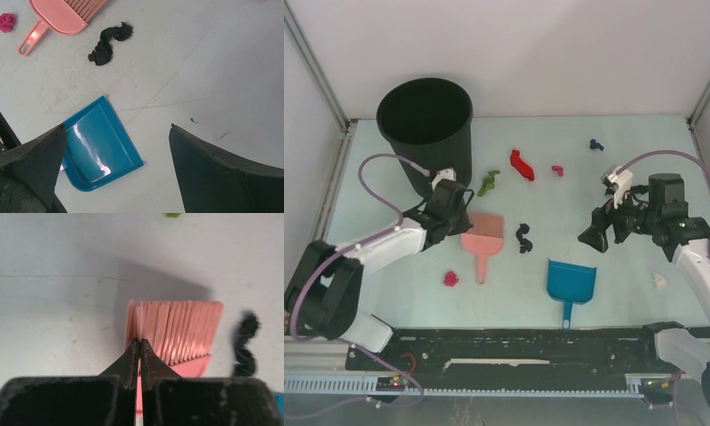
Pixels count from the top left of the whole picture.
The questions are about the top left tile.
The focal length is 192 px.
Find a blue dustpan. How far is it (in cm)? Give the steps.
Pixel: (100, 148)
Endpoints: (73, 115), (110, 181)
Apparent size = sqrt((110 - 73)^2 + (181 - 115)^2) = 76 px
True size: about 12.2 cm
Distance from the camera = focal length * true size / apparent size = 192 * 12.2 / 76 = 30.8 cm
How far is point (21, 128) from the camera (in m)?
0.353
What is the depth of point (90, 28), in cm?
34.5
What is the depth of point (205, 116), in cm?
28.4
